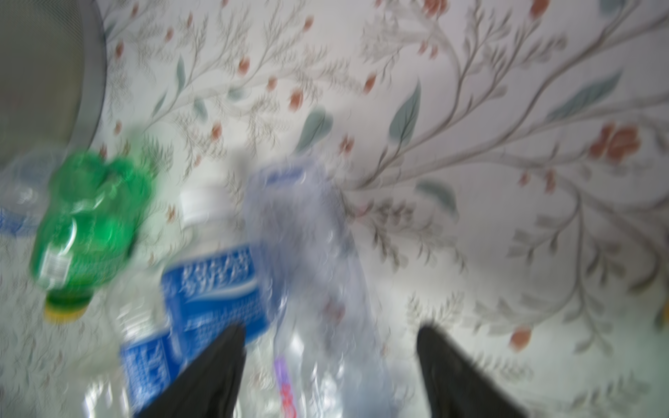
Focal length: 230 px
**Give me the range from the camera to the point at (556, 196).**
11.2 cm.

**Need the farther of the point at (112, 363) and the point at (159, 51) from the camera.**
The point at (159, 51).

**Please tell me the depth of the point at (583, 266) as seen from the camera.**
10.9 cm.

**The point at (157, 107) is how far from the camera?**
22.5 cm.

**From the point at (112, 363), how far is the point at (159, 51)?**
24.9 cm.

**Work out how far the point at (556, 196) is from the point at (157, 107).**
31.0 cm.

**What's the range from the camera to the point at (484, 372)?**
12.6 cm.

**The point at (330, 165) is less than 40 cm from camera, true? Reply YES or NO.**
YES.

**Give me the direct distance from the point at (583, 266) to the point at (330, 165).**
13.8 cm.

